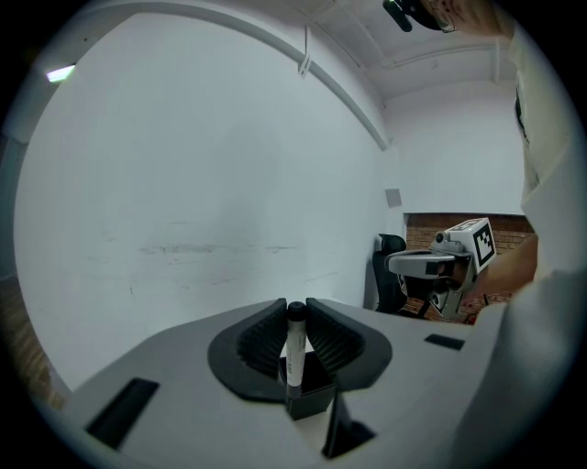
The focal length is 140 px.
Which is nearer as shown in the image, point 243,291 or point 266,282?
point 243,291

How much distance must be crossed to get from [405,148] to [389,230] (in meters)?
0.969

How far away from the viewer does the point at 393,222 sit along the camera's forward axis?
4.206 feet

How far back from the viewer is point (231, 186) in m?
0.379

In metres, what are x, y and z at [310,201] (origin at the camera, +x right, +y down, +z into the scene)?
(0.071, -0.134, 0.578)

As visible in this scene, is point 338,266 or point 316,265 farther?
point 338,266

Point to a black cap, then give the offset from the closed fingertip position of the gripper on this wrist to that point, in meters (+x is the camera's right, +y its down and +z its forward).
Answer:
(296, 311), offset (-0.006, 0.010, -0.009)

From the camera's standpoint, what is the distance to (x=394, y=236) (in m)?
1.045

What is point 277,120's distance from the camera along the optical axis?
0.455m

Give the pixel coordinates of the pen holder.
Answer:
(311, 396)

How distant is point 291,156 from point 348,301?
0.917m

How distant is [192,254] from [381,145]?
5.801ft

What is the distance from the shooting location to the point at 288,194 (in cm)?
50.7

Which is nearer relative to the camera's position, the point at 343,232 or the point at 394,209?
the point at 343,232

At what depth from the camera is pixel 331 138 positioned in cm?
66.7

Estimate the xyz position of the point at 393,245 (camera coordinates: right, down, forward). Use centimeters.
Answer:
(83.1, 10.6, 101.4)

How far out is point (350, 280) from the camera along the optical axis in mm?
835

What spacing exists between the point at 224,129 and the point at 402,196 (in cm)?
161.8

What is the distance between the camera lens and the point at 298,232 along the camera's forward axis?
54.5cm
